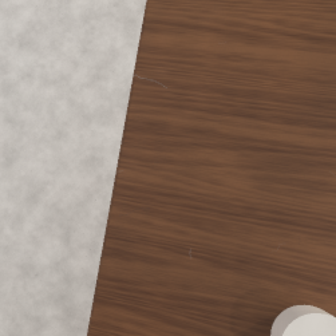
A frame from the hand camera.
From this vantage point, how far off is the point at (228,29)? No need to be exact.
That's 27cm.
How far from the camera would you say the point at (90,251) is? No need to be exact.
It's 117cm away.
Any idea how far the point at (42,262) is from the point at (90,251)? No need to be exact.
The distance is about 15cm.
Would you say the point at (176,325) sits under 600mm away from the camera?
yes
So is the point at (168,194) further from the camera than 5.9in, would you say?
yes
